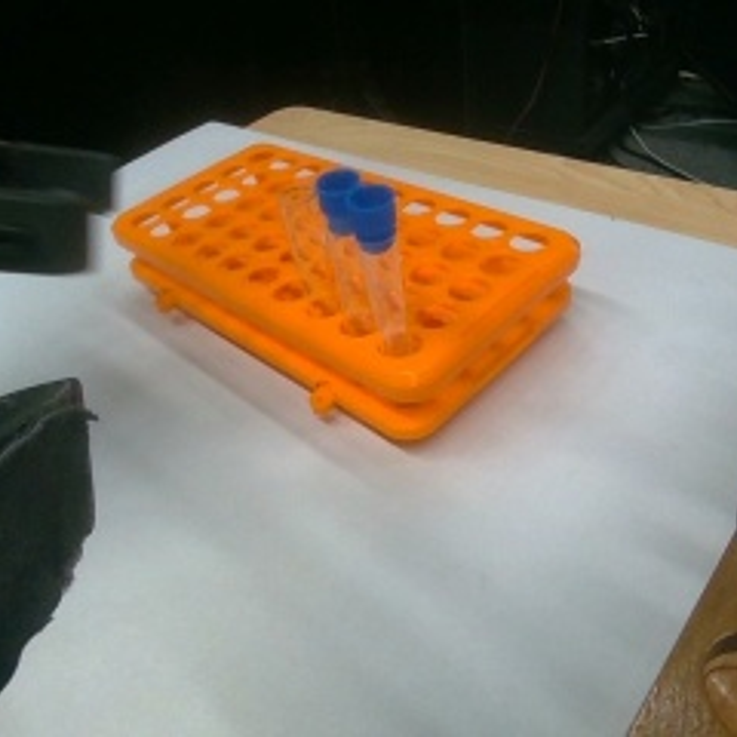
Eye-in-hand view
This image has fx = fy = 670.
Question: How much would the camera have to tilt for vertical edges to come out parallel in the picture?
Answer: Approx. 41°

